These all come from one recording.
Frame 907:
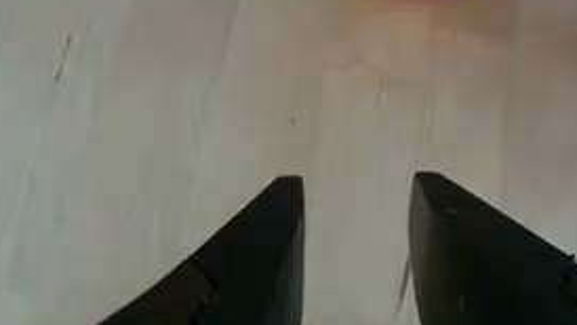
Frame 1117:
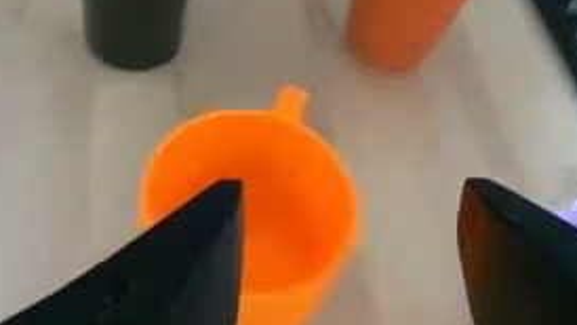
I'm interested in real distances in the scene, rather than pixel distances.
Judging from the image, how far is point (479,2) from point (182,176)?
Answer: The straight-line distance between point (479,2) and point (182,176) is 34.6cm.
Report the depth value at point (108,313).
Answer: Point (108,313) is at a depth of 6.6cm.
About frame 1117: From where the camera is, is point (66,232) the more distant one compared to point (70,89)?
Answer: No.
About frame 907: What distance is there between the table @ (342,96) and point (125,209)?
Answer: The real-world distance between the table @ (342,96) and point (125,209) is approximately 11.3cm.
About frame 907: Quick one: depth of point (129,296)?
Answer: From where the picture was taken, point (129,296) is about 27.7cm away.
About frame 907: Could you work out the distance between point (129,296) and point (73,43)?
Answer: A string stretched from point (129,296) to point (73,43) would measure 11.2cm.
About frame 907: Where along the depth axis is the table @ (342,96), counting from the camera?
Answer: From the look of it, the table @ (342,96) is 32.4cm from the camera.
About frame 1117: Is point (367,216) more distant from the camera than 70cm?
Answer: No.
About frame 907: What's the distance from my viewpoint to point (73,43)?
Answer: Relative to the camera, point (73,43) sits at a depth of 29.8cm.
